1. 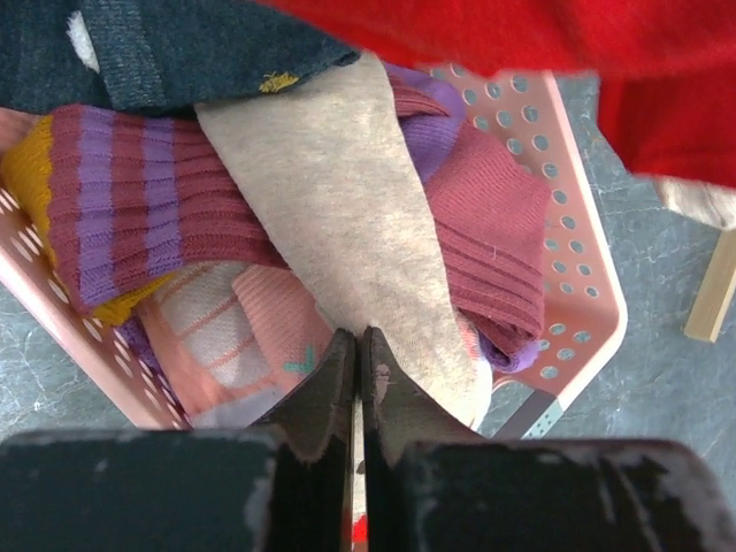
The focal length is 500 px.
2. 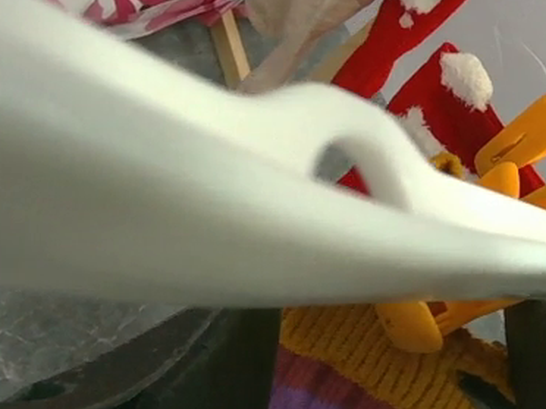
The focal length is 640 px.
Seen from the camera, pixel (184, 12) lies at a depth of 556 mm.
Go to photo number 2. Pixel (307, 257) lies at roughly 71 mm from the camera.
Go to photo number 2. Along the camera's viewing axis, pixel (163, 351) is 94 mm out.
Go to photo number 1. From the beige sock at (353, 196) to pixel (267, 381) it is 73 mm.
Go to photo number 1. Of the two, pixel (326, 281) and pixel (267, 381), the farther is pixel (267, 381).
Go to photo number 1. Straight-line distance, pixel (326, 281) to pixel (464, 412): 73 mm.
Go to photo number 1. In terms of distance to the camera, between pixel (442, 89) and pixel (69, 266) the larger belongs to pixel (442, 89).
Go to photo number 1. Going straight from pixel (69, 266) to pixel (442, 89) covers 181 mm.
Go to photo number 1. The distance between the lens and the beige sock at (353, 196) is 170 mm.
